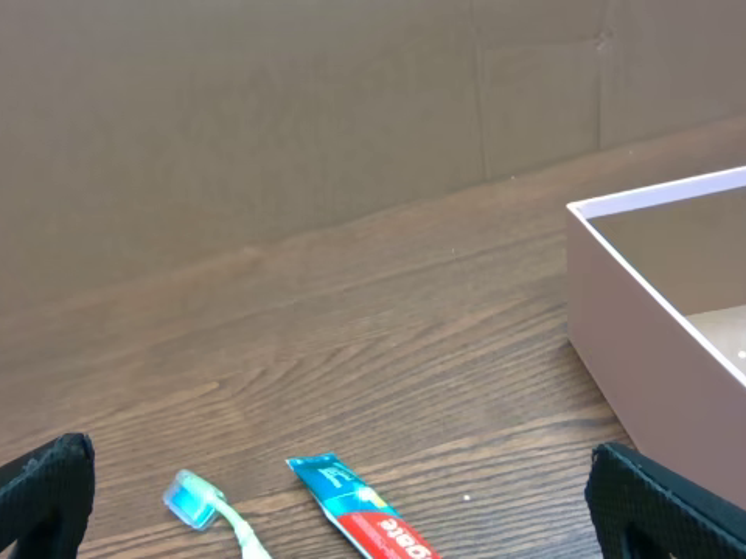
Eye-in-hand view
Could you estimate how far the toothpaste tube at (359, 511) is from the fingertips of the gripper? 180 mm.
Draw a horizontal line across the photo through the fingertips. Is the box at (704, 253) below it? No.
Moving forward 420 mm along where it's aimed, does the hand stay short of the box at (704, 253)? No.
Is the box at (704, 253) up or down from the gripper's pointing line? Down.
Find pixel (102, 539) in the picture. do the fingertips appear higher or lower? Higher.
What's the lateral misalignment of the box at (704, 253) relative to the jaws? 223 mm to the right.
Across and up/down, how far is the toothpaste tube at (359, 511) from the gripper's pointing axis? 8 mm to the right, then 145 mm down.
